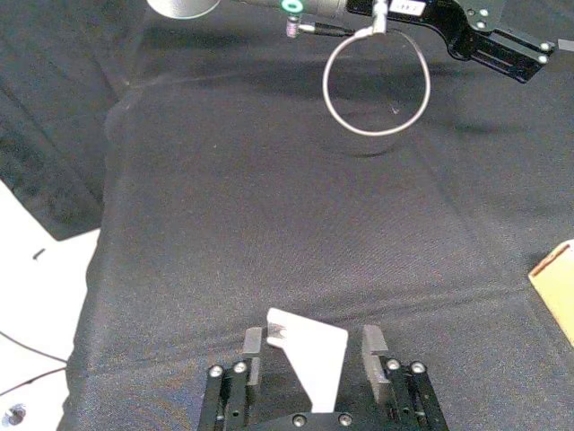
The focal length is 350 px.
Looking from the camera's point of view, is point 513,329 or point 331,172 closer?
point 513,329

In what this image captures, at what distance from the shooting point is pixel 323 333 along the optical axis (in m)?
0.17

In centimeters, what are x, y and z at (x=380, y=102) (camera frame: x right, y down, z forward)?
(8.9, -10.7, 33.4)

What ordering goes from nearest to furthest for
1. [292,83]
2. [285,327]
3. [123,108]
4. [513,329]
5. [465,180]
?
[285,327] → [513,329] → [465,180] → [123,108] → [292,83]

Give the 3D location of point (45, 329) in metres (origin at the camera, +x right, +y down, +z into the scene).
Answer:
(-0.540, 0.253, 0.783)

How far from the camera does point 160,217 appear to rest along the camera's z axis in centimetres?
24.8

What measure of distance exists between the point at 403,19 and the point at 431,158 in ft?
0.36

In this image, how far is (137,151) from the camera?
287mm

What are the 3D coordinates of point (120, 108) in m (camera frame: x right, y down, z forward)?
(-0.151, -0.099, 0.321)

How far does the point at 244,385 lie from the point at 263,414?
66 mm

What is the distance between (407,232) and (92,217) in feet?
3.02

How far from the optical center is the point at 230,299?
213 mm

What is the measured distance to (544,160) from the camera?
0.29 meters

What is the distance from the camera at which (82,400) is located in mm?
180

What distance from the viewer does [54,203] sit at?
0.87 metres

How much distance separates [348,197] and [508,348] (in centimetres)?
13.6

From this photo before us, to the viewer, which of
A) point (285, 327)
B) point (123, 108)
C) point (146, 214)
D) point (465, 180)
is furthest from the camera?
point (123, 108)

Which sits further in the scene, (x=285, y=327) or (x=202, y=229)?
(x=202, y=229)

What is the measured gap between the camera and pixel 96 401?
0.18m

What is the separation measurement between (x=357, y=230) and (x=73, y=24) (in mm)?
676

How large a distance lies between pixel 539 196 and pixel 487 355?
0.473 feet

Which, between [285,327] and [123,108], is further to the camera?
[123,108]

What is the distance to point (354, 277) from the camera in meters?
0.22
